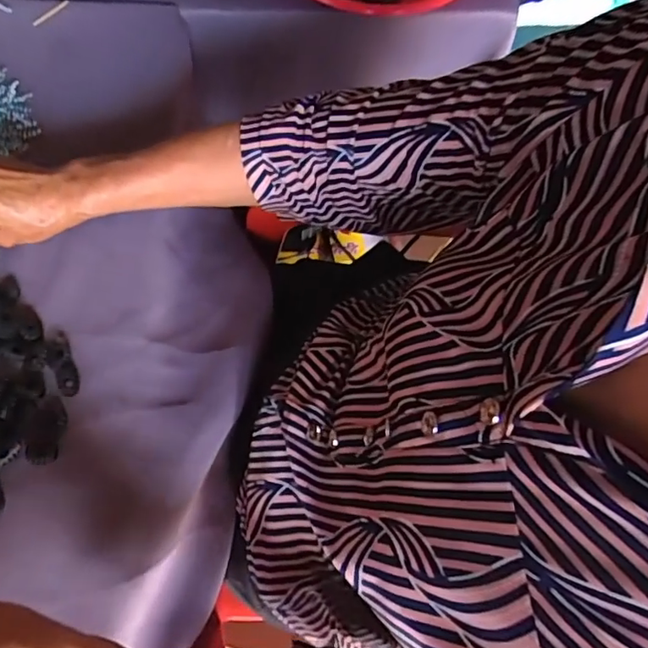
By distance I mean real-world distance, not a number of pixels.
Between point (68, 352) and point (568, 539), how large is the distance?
35.2cm

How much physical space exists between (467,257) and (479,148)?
5.9cm

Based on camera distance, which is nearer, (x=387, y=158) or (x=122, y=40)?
(x=387, y=158)

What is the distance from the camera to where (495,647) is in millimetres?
228

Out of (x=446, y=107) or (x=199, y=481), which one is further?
(x=199, y=481)

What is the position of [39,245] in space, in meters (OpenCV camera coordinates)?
(-0.246, -0.068, 0.420)

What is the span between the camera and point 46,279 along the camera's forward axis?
41.4 centimetres

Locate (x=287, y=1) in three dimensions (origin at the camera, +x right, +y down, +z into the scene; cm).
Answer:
(-4.5, -35.7, 58.0)

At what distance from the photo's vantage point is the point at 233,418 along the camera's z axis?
43.6cm

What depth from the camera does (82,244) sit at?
0.430 m

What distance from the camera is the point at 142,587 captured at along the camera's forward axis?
0.376 m

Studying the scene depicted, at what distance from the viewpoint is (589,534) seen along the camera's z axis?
0.208m

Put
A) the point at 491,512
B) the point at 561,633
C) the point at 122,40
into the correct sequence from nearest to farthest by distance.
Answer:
the point at 561,633 < the point at 491,512 < the point at 122,40

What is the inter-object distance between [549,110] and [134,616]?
40.5 cm

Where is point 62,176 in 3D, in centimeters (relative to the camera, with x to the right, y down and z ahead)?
(-20.8, -11.7, 38.9)

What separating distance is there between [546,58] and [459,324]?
138 mm

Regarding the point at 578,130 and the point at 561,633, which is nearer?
the point at 561,633

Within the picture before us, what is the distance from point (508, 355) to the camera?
25.8 cm

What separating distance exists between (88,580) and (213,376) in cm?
17.5

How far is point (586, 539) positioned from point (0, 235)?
1.387 ft

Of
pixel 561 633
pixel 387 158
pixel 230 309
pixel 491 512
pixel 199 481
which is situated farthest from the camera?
pixel 230 309

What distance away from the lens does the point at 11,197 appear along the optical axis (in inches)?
14.61

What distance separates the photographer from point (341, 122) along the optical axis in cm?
37.4
